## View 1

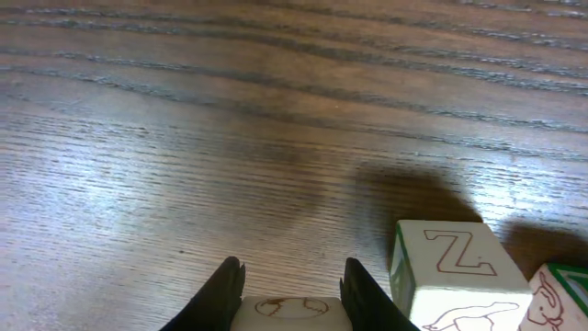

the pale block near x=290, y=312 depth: 8cm
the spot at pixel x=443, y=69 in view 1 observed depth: 8cm
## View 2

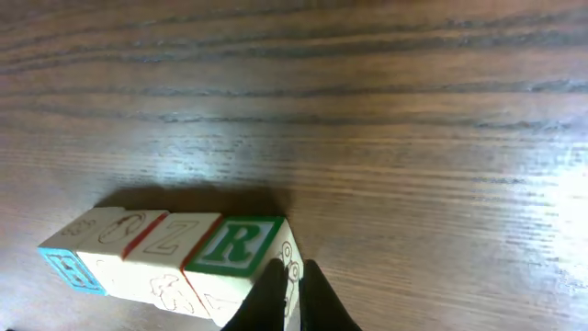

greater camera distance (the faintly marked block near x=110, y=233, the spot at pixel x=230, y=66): The faintly marked block near x=110, y=233
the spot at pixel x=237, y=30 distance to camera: 8cm
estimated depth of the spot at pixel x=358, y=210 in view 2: 10cm
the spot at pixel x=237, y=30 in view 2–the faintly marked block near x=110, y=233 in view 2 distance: 11cm
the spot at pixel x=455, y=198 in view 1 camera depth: 10cm
